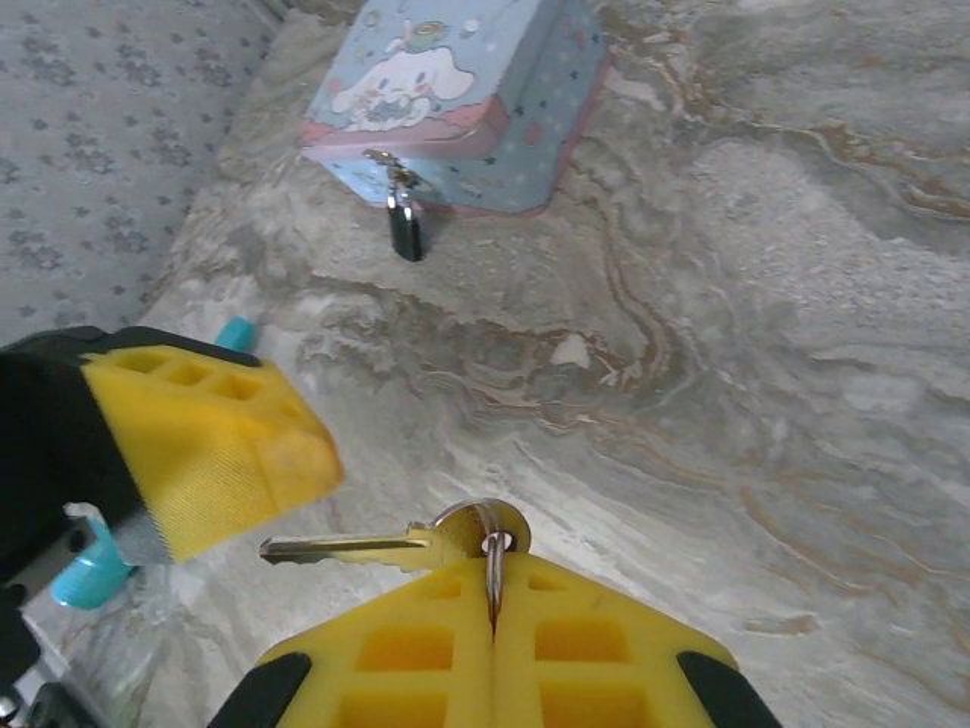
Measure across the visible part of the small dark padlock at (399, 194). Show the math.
Physical size ≈ 7.2 cm
Endpoints: (387, 153), (419, 260)
Size in pixels = √((419 - 387)² + (260 - 153)²) = 112 px
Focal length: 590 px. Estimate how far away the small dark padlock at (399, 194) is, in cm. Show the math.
Depth = focal length × physical size / size in pixels = 590 × 7.2 / 112 = 37.9 cm
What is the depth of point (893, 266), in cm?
23.2
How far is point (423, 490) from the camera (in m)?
0.32
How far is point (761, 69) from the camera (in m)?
0.30
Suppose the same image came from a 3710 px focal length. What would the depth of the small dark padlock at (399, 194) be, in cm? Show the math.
Depth = focal length × physical size / size in pixels = 3710 × 7.2 / 112 = 238.5 cm
